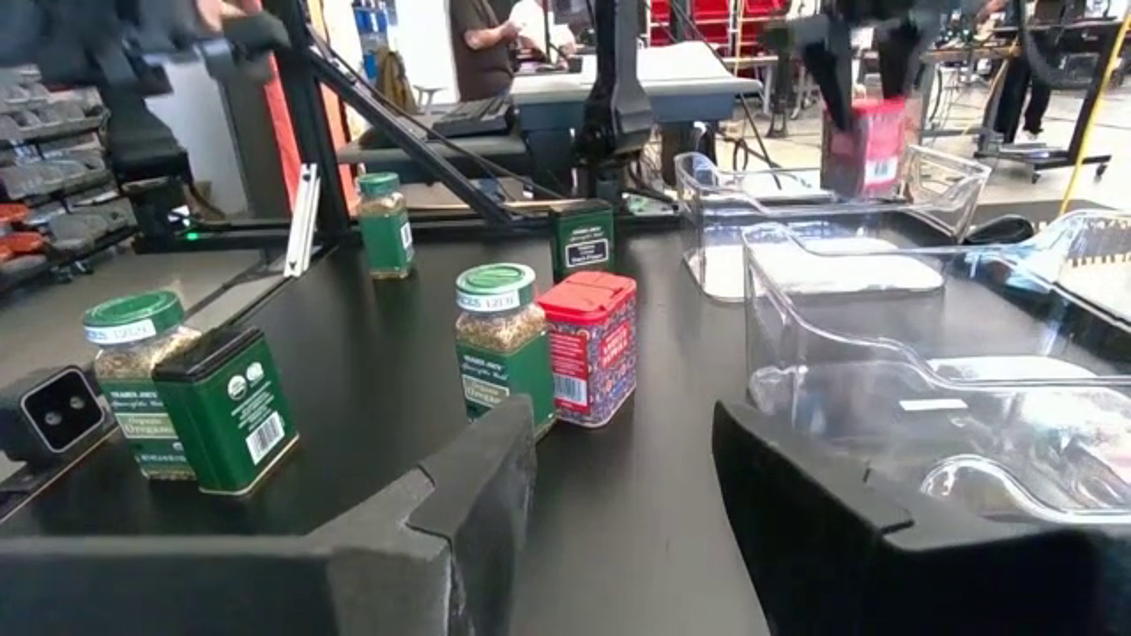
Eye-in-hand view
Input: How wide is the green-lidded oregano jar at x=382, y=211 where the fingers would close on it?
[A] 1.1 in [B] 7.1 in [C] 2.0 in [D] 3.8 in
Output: [C]
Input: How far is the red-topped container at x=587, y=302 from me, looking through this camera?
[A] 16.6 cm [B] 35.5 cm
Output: [B]
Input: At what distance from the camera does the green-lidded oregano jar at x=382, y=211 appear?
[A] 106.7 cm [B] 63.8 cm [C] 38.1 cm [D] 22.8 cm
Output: [B]
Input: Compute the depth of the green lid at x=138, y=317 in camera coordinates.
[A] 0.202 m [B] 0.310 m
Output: [B]
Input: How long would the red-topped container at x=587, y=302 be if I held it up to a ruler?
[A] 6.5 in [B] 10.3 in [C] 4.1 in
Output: [C]
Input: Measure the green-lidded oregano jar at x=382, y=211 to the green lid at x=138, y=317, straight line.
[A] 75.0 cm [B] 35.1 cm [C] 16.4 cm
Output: [B]
